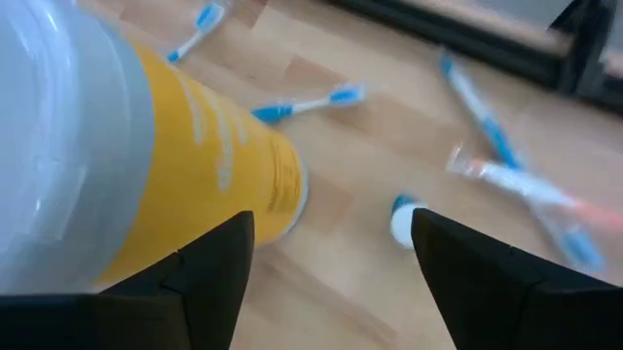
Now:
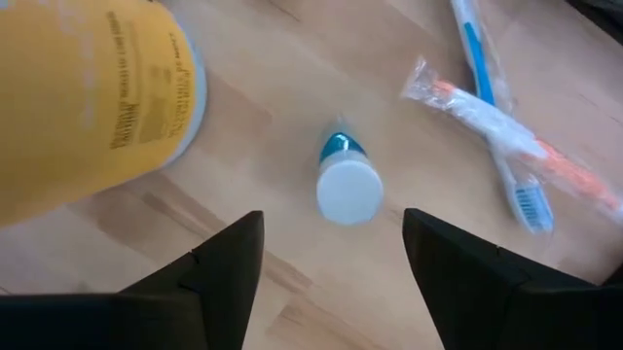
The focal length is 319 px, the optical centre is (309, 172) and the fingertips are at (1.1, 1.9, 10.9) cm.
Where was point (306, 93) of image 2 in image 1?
[376, 176]
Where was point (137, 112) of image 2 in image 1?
[278, 193]
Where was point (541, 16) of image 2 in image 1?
[543, 106]
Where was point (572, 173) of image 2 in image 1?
[604, 216]
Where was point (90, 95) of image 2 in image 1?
[262, 178]
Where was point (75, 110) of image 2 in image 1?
[251, 187]
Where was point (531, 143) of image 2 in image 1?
[561, 197]
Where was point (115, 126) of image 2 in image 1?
[270, 199]
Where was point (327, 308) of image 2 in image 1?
out of view
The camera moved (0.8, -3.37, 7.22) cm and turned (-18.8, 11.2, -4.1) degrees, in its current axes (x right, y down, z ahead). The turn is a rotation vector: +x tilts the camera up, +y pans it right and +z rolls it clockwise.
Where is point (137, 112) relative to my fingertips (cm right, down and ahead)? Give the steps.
Same point in image 1: (278, 193)
Lens distortion: small
With the camera's turn undone = (278, 193) rotated by (18.8, -11.2, 4.1) degrees = (213, 80)
Parallax in x = 213 − 137 = 76 px
Pixels from centre = 213 − 309 = -96 px
Depth = (focal length × move right − pixels from centre × move ahead) / parallax = (319 × 0.8 − (-96) × 7.22) / 76 = (255.2 − (-693.12)) / 76 = 948.32 / 76 = 12.5 cm
Right of the camera = (x − centre x) × depth / focal length = (137 − 309) × 12.5 / 319 = -6.7 cm
Down from the camera = (y − centre y) × depth / focal length = (112 − 172) × 12.5 / 319 = -2.4 cm
Offset = (right, down, depth) − fingertips = (-6.7, -2.4, 12.5) − (1.1, 1.9, 10.9) = (-7.8, -4.3, 1.6) cm
Between the fingers? no
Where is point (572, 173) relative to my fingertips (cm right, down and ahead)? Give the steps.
Same point in image 1: (604, 216)
Lens distortion: small
With the camera's turn undone = (604, 216) rotated by (18.8, -11.2, 4.1) degrees = (505, 128)
Parallax in x = 505 − 572 = -67 px
Pixels from centre = 505 − 309 = 196 px
Depth = (focal length × move right − pixels from centre × move ahead) / parallax = (319 × 0.8 − 196 × 7.22) / (-67) = (255.2 − 1415.12) / (-67) = -1159.92 / (-67) = 17.3 cm
Right of the camera ≈ 14.5 cm
Down from the camera ≈ 0.1 cm
Offset = (right, down, depth) − fingertips = (14.5, 0.1, 17.3) − (1.1, 1.9, 10.9) = (13.4, -1.8, 6.4) cm
Between the fingers? no
